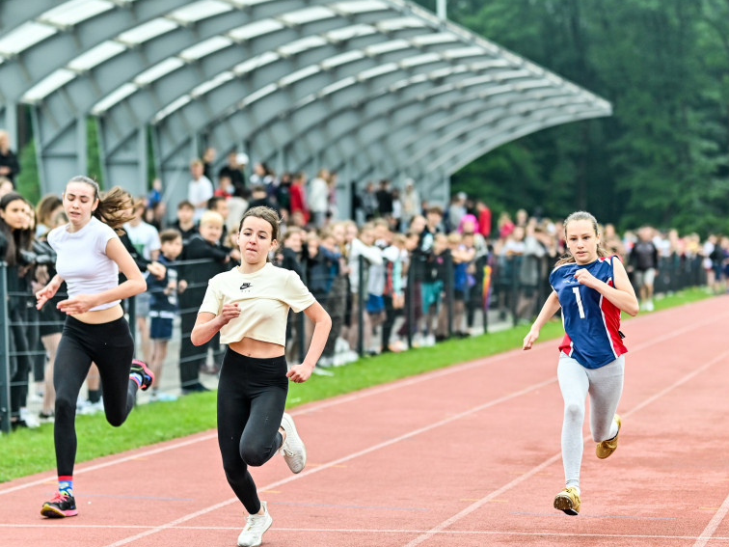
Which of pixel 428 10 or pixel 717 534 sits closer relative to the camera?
pixel 717 534

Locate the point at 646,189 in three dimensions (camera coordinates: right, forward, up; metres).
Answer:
(15.03, 73.68, 4.47)

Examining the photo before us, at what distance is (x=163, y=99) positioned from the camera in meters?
29.4

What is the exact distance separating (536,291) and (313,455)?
700 inches

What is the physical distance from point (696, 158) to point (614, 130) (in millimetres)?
6549

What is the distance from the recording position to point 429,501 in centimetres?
888

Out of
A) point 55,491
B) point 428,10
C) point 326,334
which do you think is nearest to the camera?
point 326,334

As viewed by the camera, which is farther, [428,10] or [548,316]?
[428,10]

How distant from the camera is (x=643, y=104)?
244 ft

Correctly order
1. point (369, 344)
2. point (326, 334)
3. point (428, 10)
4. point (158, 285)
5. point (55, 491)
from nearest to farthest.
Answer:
point (326, 334) < point (55, 491) < point (158, 285) < point (369, 344) < point (428, 10)

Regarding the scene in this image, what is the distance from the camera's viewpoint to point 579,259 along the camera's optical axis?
834 centimetres

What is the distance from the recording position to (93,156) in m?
41.7

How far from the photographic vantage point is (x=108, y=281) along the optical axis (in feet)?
27.7

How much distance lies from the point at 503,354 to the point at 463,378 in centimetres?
389

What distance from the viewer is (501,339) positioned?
2393 cm

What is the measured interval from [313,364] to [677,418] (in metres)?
7.11

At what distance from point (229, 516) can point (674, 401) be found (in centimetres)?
773

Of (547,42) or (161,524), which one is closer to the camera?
(161,524)

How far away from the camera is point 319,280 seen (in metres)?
17.8

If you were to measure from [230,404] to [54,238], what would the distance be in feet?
6.13

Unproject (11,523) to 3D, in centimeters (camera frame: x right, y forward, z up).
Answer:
(-212, 822, -150)

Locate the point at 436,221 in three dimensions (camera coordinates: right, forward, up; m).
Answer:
(1.21, 23.24, 0.88)

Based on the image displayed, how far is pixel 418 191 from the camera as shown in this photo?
49342 millimetres
